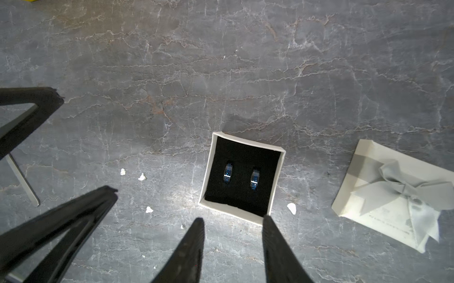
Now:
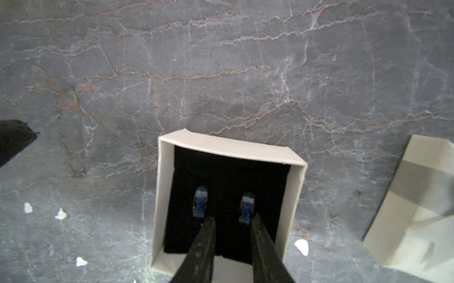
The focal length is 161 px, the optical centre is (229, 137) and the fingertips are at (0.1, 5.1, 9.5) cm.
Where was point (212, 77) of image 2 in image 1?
[241, 100]
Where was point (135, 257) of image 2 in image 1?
[184, 208]
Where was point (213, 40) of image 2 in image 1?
[243, 80]
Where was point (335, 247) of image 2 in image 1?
[313, 210]
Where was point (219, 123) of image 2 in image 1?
[243, 126]
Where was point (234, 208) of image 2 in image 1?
[247, 177]
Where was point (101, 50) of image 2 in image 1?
[180, 82]
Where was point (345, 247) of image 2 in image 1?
[320, 210]
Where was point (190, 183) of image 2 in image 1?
[224, 160]
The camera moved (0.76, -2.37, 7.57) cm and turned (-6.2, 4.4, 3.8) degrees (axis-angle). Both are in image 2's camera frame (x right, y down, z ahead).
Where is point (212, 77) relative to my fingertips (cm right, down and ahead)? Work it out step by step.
Same point in image 1: (241, 100)
Lens distortion: small
Corrected for the turn = (241, 100) rotated by (6.2, -4.4, -3.8) degrees = (226, 81)
Parallax in x = 226 - 212 = 14 px
Pixels from centre = 226 - 229 = -3 px
Depth = (focal length * move right - pixels from centre * move ahead) / parallax = (161 * 0.76 - (-3) * 7.57) / 14 = (122.36 - (-22.71)) / 14 = 145.07 / 14 = 10.4 cm
Right of the camera ≈ -1.1 cm
Down from the camera ≈ -3.6 cm
Offset = (right, down, depth) - fingertips = (-1.1, -3.6, 10.4) - (0.1, 5.1, 9.5) = (-1.2, -8.7, 0.9) cm
Between the fingers? no
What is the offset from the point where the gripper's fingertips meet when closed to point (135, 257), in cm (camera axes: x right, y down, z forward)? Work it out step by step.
Same point in image 1: (184, 208)
Lens distortion: small
Corrected for the turn = (184, 208) rotated by (6.2, -4.4, -3.8) degrees = (177, 193)
Parallax in y = 193 - 257 = -64 px
Pixels from centre = 193 - 137 = 56 px
Depth = (focal length * move down - pixels from centre * move ahead) / parallax = (161 * (-2.37) - 56 * 7.57) / (-64) = (-381.57 - 423.92) / (-64) = -805.49 / (-64) = 12.6 cm
Right of the camera ≈ -7.4 cm
Down from the camera ≈ 8.8 cm
Offset = (right, down, depth) - fingertips = (-7.4, 8.8, 12.6) - (0.1, 5.1, 9.5) = (-7.5, 3.7, 3.1) cm
Between the fingers? no
